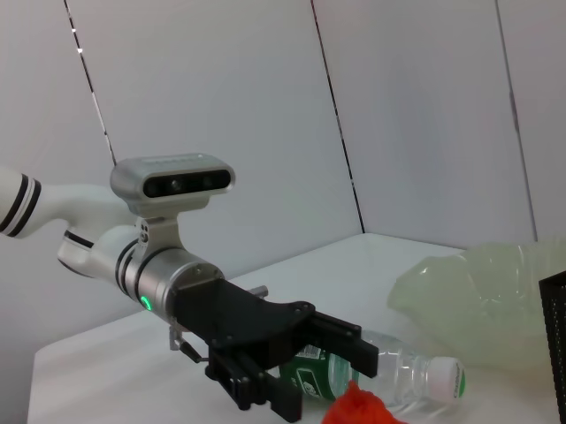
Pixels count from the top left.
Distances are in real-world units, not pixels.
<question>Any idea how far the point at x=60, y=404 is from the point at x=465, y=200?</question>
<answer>57.8cm.</answer>
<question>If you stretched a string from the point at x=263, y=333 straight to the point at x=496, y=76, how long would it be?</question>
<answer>46.7cm.</answer>
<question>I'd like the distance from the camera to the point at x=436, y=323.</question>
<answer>54.6cm.</answer>
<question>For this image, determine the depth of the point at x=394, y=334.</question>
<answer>57.5cm.</answer>
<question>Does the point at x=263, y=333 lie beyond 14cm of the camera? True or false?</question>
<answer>True.</answer>
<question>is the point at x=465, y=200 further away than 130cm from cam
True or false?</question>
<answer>False.</answer>
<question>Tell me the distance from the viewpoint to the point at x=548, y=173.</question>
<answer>62.3cm.</answer>
